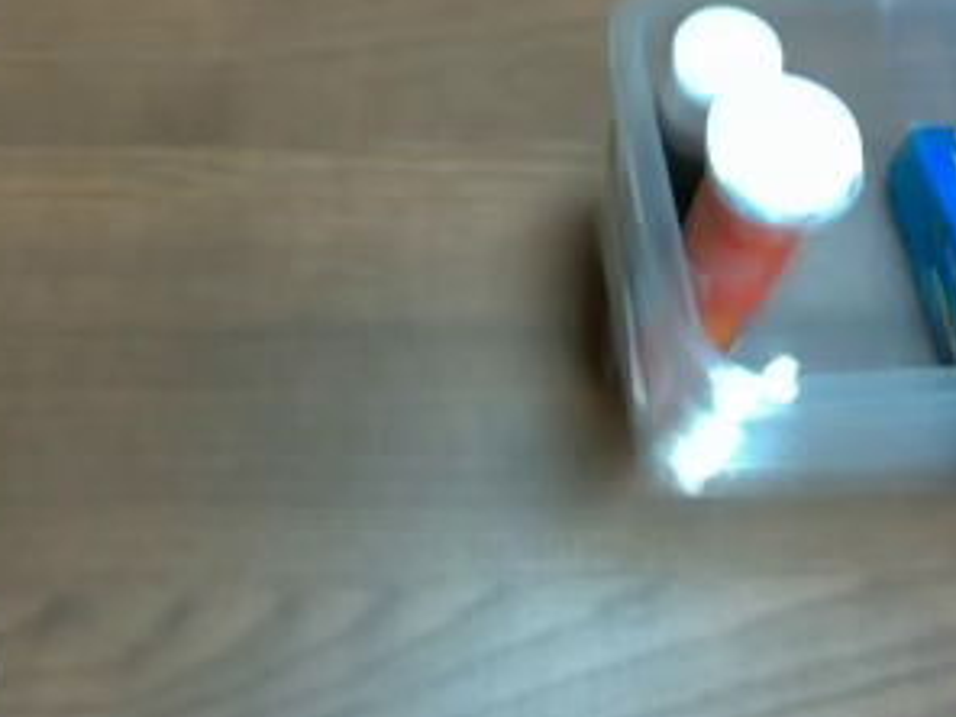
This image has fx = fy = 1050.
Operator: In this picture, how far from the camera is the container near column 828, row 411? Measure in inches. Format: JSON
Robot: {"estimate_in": 9.8}
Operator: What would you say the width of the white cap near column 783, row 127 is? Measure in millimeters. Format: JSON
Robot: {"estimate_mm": 33}
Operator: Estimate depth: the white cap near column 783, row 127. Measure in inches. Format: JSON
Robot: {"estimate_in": 9.1}
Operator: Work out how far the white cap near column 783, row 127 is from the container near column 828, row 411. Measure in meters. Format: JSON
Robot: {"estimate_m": 0.069}
